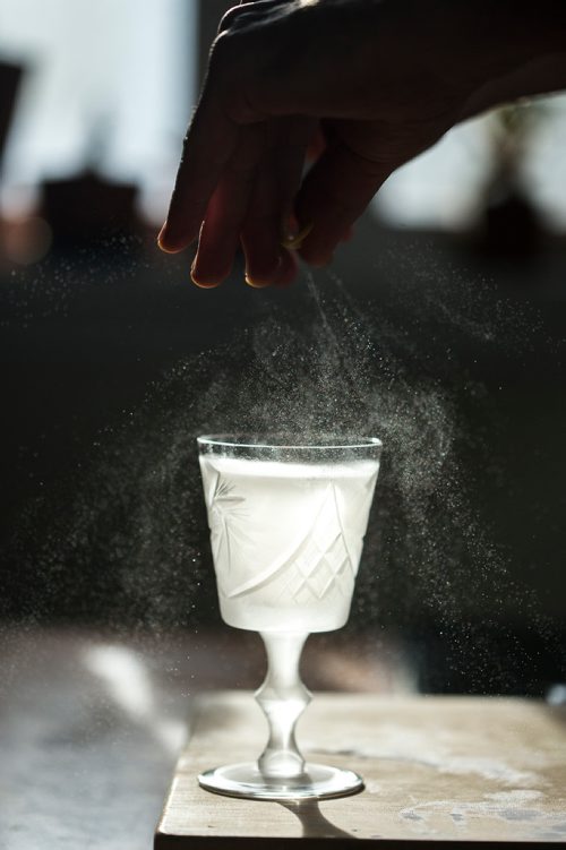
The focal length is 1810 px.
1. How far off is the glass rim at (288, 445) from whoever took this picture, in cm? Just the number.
70.8
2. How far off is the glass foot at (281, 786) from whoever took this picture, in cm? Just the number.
69.3
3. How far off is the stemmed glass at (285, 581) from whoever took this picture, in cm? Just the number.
69.1
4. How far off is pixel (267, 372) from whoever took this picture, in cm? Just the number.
76.4
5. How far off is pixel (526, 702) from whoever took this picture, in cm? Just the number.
83.0
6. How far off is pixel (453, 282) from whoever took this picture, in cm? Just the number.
79.2
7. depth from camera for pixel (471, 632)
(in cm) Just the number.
78.5
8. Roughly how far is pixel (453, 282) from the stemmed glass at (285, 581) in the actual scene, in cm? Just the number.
17.4
